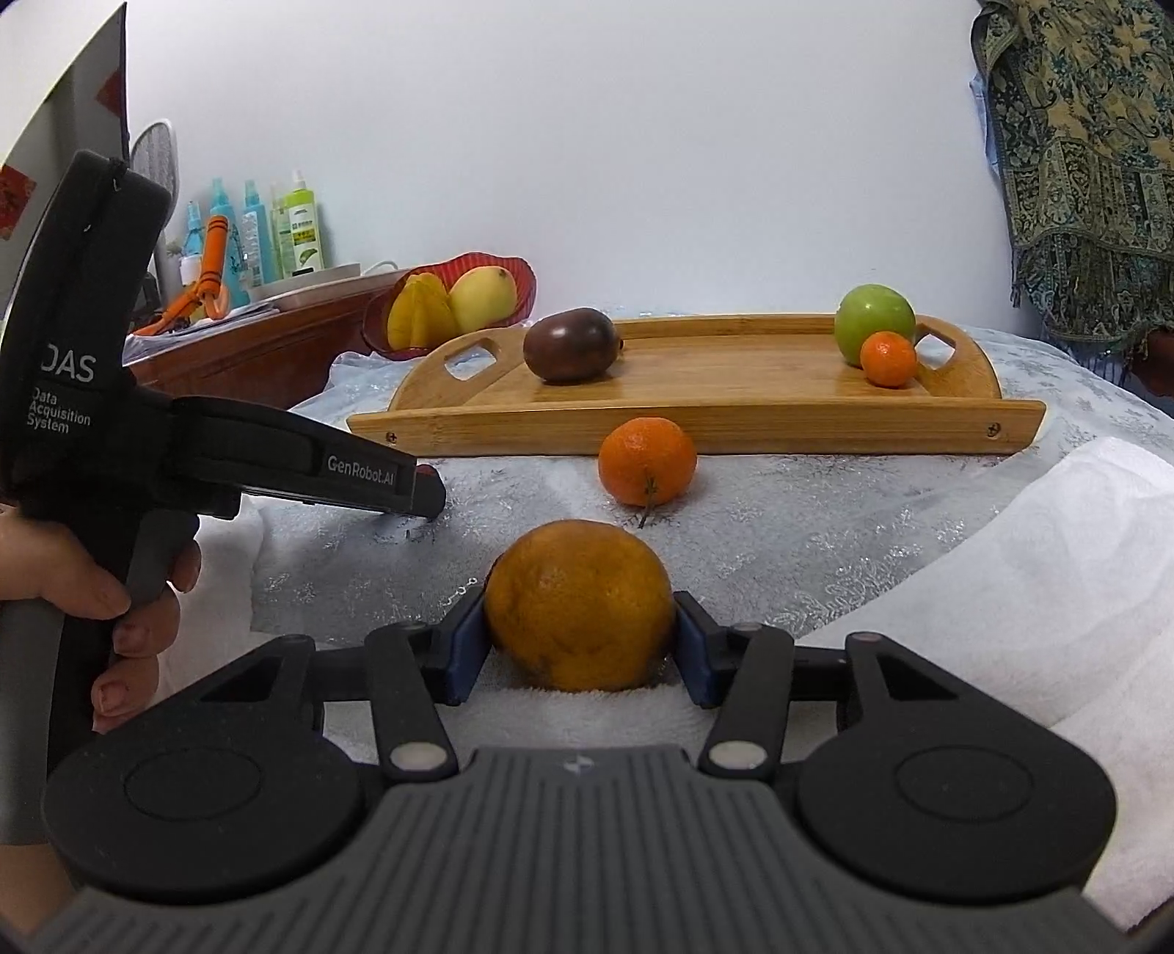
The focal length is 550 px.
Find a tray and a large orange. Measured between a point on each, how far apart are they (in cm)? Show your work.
Tray: pixel (743, 382), depth ≈ 32.7 cm
Large orange: pixel (580, 604), depth ≈ 11.2 cm
Offset across the image ≈ 13.0 cm
Depth offset = 32.7 − 11.2 = 21.5 cm
Distance = √(offset across the image² + depth offset²) = √(13.0² + 21.5²) = 25.1 cm
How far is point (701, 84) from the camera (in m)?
0.629
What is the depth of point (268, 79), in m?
0.746
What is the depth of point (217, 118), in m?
0.798
